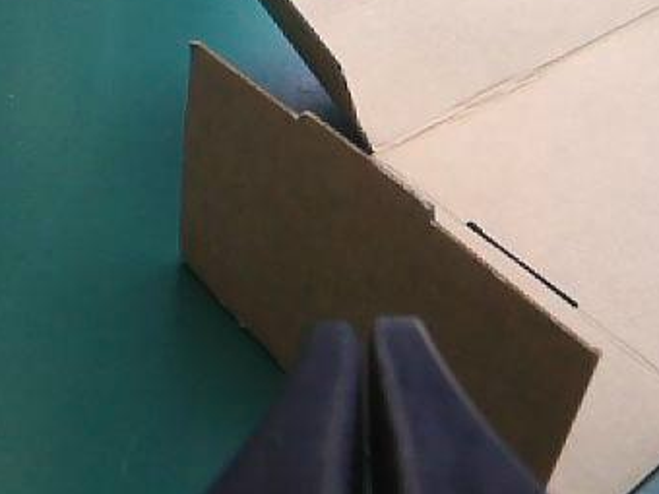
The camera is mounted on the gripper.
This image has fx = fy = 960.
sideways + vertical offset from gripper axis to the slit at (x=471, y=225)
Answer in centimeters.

You'd move 5.1 centimeters to the right and 10.9 centimeters down.

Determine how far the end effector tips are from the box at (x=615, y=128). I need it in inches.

Approximately 14.7 inches.

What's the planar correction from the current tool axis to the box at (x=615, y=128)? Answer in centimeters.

The alignment correction needed for the box at (x=615, y=128) in the tool frame is 12.9 centimeters to the right and 9.0 centimeters down.

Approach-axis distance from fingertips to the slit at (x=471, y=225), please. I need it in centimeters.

About 27.1 centimeters, forward only.

